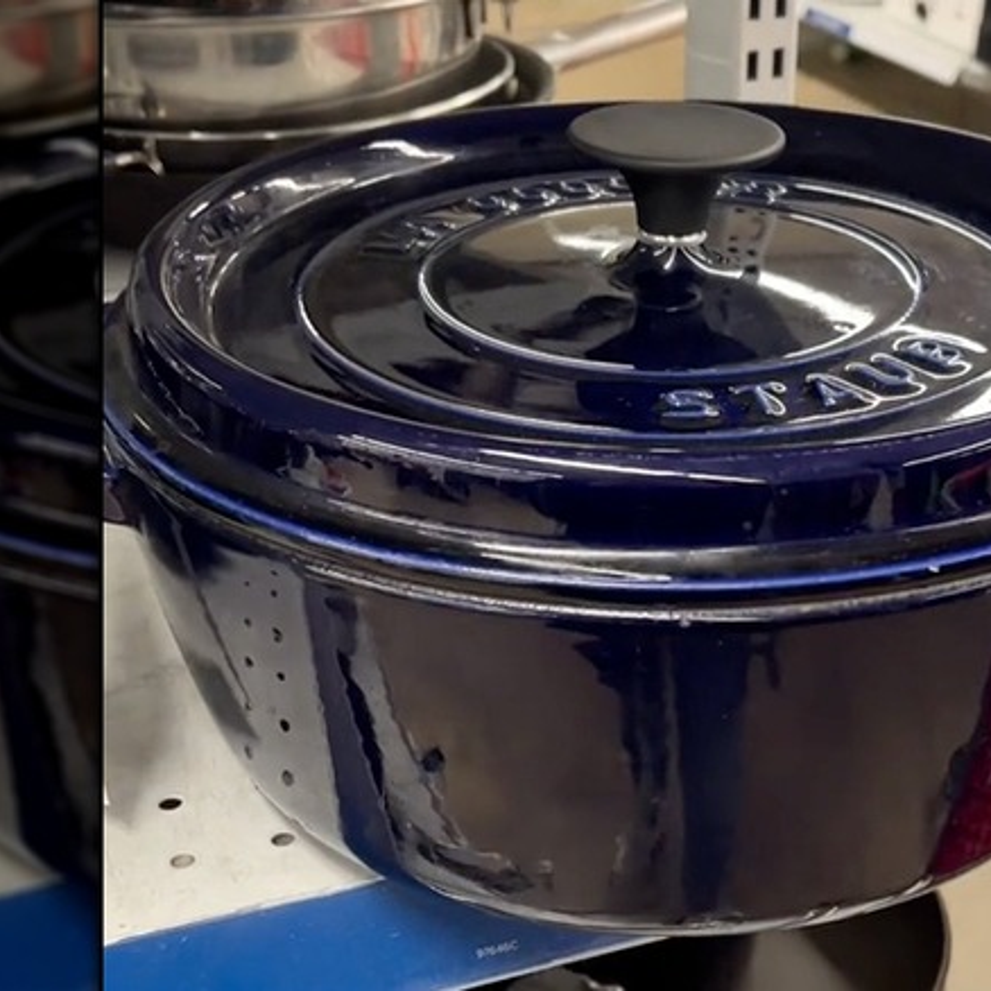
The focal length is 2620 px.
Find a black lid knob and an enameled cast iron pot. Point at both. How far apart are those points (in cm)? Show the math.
Black lid knob: at (675, 157), depth ≈ 68.1 cm
Enameled cast iron pot: at (666, 494), depth ≈ 60.8 cm
Difference in the image plane ≈ 8.8 cm
Depth difference = 68.1 - 60.8 = 7.3 cm
Total distance = √(difference in the image plane² + depth difference²) = √(8.8² + 7.3²) = 11.4 cm
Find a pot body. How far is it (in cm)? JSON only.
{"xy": [661, 727], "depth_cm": 62.7}
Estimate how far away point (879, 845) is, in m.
0.671
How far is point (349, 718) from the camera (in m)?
0.651
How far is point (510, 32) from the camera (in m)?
0.833
